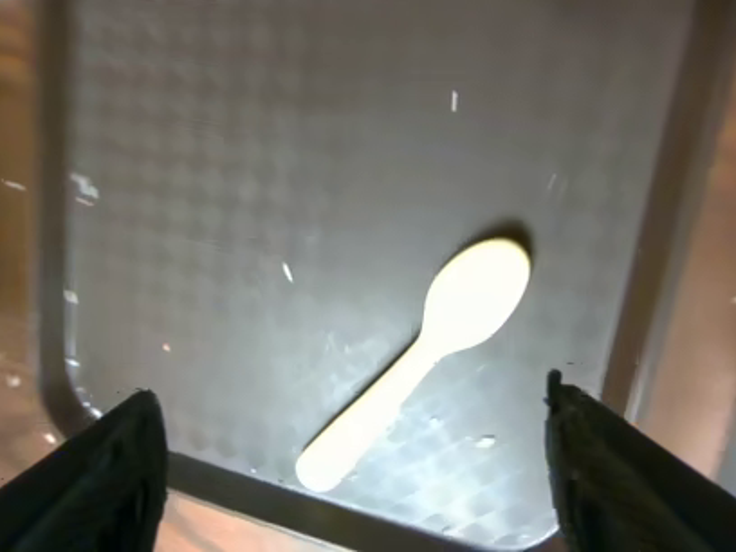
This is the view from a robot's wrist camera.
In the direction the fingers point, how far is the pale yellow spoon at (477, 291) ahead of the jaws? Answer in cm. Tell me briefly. Around 13.9 cm forward.
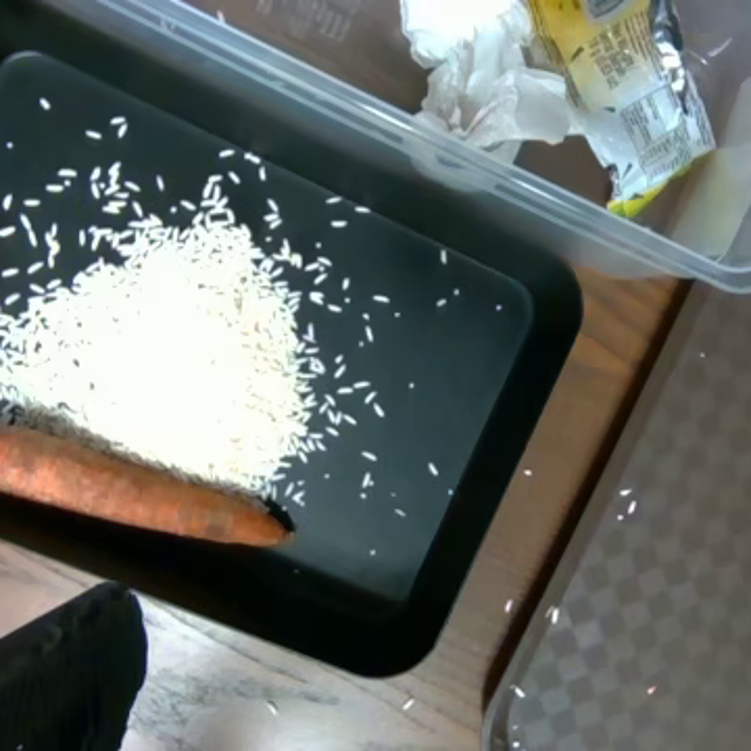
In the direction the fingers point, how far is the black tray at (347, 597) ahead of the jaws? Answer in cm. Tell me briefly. Around 15.9 cm forward.
